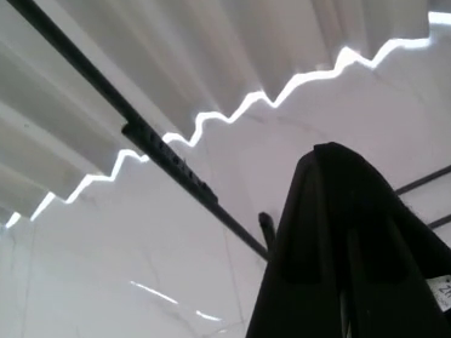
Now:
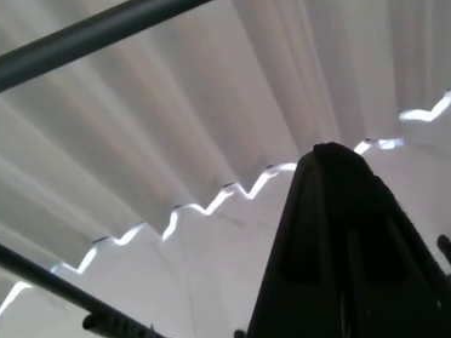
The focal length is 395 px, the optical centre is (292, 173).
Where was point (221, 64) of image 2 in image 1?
out of view
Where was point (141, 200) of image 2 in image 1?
[165, 100]
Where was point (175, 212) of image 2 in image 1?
[200, 120]
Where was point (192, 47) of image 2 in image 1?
out of view
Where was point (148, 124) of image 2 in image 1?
[170, 9]
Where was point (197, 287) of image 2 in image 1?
[223, 183]
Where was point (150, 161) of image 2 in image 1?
[173, 55]
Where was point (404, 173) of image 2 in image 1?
[429, 68]
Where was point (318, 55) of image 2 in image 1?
out of view
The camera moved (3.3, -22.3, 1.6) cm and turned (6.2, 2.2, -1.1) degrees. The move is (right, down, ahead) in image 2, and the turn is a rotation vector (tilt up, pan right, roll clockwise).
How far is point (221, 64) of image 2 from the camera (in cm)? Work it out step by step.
Same point in image 1: out of view, so can't triangulate
Depth by eye ≈ 109.6 cm
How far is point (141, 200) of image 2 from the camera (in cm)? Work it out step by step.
Same point in image 1: (165, 100)
Lens distortion: small
Without the rotation = (165, 100) rotated by (-6.2, -2.2, 1.1) degrees = (151, 140)
Disparity in y = 140 − 200 = -60 px
Pixels from centre = 140 − 173 = -33 px
Depth = (focal length × move down − pixels from centre × move ahead) ÷ disparity = (395 × (-22.3) − (-33) × 1.6) ÷ (-60) = (-8808.5 − (-52.8)) ÷ (-60) = -8755.7 ÷ (-60) = 145.9 cm
